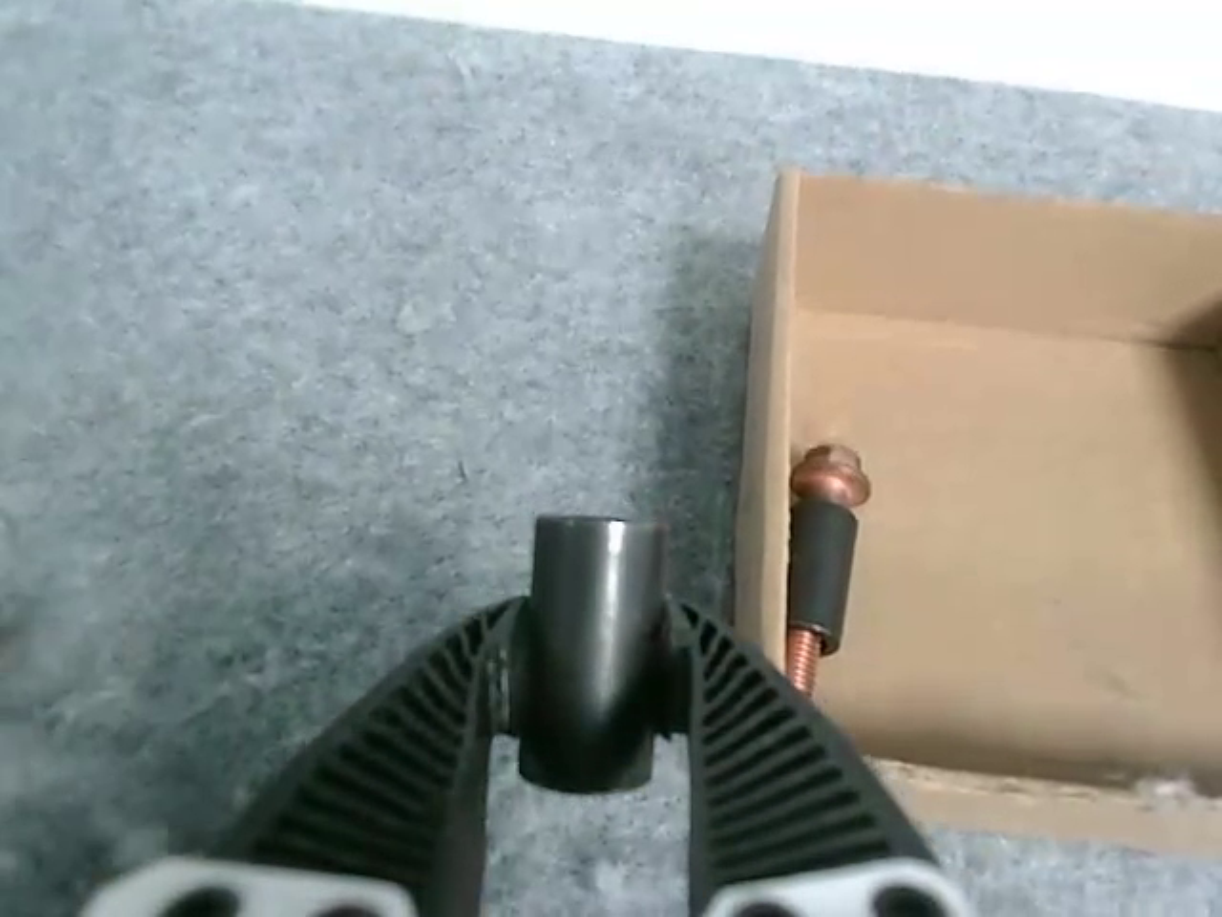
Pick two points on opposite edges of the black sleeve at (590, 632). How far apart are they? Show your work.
Actual size ≈ 3.4 cm
Edges: (575, 791), (602, 517)
Size in the image = √((602 − 575)² + (791 − 517)²) = 275 px
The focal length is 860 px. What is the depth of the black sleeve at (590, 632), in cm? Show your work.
Distance from the camera = focal length × actual size / size in the image = 860 × 3.4 / 275 = 10.6 cm
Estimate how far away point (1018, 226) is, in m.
0.229
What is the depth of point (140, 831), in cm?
17.6
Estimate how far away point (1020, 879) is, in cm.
17.9
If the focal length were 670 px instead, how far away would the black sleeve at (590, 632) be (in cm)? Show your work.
Distance from the camera = focal length × actual size / size in the image = 670 × 3.4 / 275 = 8.3 cm
